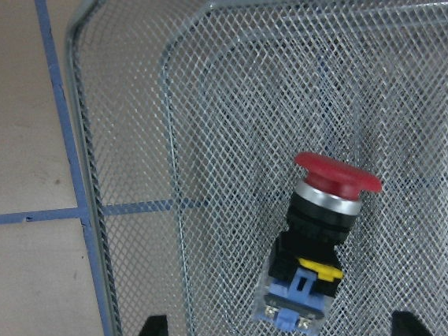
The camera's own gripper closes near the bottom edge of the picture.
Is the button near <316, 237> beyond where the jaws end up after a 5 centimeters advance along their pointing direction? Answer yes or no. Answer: no
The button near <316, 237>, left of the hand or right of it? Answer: right
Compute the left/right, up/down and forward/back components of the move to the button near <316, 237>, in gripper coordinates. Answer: right by 2.3 centimeters, up by 2.8 centimeters and forward by 3.8 centimeters
